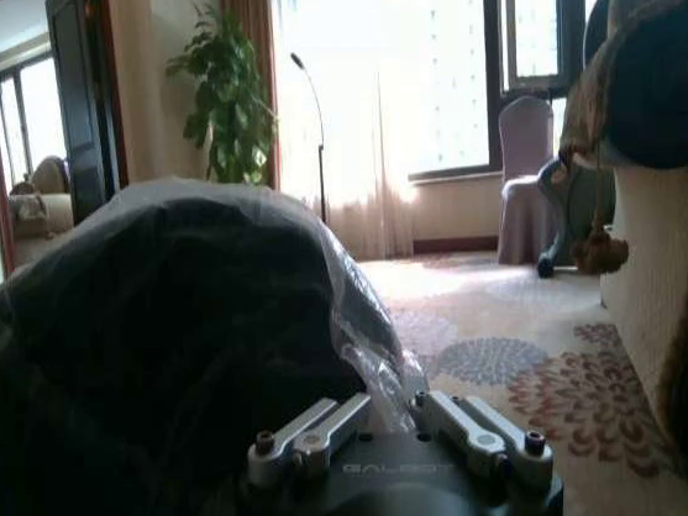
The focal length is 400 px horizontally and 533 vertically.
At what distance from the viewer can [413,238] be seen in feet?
11.429

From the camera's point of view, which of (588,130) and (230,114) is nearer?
(588,130)

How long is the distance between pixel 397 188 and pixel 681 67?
111.51 inches

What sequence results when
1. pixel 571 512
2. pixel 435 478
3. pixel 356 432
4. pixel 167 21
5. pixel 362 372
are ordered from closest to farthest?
pixel 435 478
pixel 356 432
pixel 362 372
pixel 571 512
pixel 167 21

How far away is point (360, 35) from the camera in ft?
11.309

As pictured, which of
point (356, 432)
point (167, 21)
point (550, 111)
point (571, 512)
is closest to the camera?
point (356, 432)

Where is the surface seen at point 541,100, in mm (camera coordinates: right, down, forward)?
(1476, -881, 2925)

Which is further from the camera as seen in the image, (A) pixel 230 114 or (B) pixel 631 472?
(A) pixel 230 114

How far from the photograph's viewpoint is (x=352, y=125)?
3.550 metres

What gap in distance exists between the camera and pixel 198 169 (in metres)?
3.439

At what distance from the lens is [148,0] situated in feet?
10.454

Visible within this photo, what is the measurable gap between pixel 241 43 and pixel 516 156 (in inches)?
87.44

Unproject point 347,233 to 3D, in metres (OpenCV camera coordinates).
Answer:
(0.037, -0.160, 3.602)

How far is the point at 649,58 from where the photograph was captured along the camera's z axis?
0.623 meters

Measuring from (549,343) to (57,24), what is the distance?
4.259 metres

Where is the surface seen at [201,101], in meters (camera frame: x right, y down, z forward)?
(-1.121, -0.928, 3.245)

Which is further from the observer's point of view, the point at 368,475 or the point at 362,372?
the point at 362,372

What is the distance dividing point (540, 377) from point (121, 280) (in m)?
1.178

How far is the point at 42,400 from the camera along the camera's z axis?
20.2 cm

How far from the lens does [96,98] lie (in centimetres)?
334.6

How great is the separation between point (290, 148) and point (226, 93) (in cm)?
83.0

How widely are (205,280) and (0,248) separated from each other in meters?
3.179

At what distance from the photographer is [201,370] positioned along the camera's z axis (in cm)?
22.8
